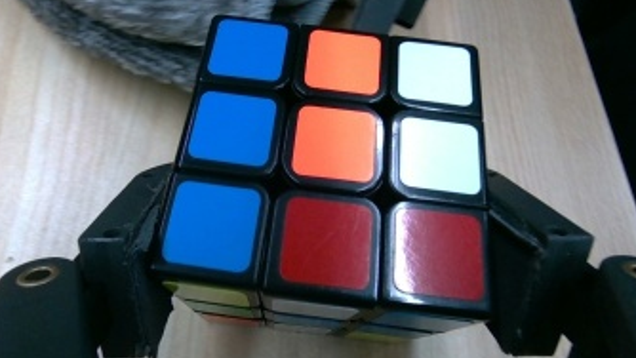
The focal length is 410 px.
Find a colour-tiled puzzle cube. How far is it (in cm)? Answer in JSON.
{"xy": [322, 235], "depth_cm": 6.3}
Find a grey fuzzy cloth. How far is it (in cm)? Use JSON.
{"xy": [138, 27], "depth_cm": 13.9}
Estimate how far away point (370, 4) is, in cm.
9.9
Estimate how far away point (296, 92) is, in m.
0.073
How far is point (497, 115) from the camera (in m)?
0.149
